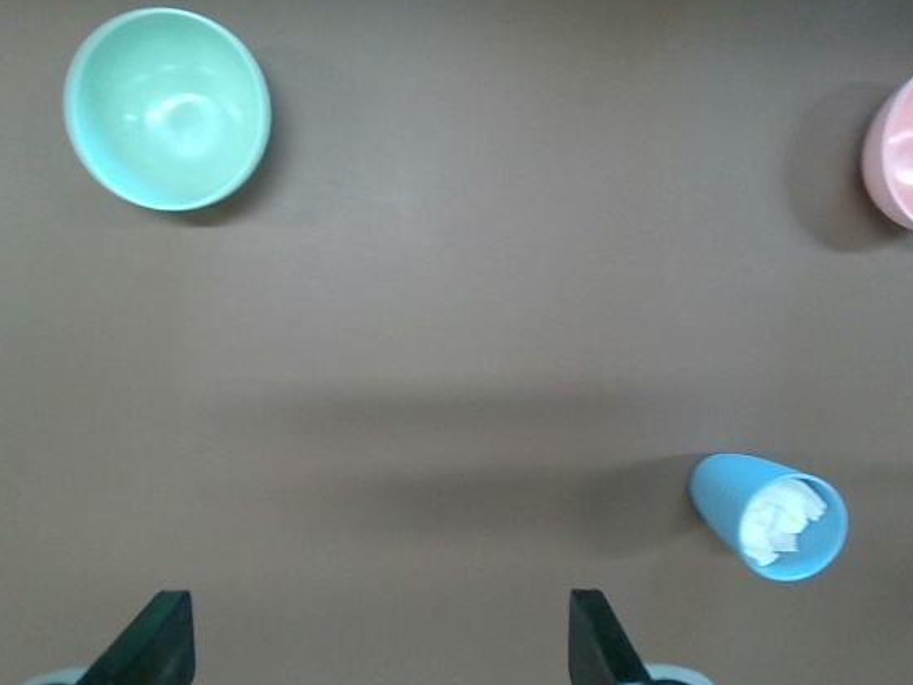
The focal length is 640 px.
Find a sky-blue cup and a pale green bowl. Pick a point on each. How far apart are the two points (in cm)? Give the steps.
Sky-blue cup: at (727, 479), depth ≈ 49.2 cm
Pale green bowl: at (165, 91), depth ≈ 47.1 cm
Offset in the image plane ≈ 51.6 cm
Depth offset = 49.2 − 47.1 = 2.1 cm
Distance = √(offset in the image plane² + depth offset²) = √(51.6² + 2.1²) = 51.6 cm
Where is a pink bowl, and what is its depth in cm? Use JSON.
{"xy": [903, 155], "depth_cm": 50.7}
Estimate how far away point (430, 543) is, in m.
0.54
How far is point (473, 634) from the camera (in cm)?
55.5
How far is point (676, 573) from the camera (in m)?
0.56
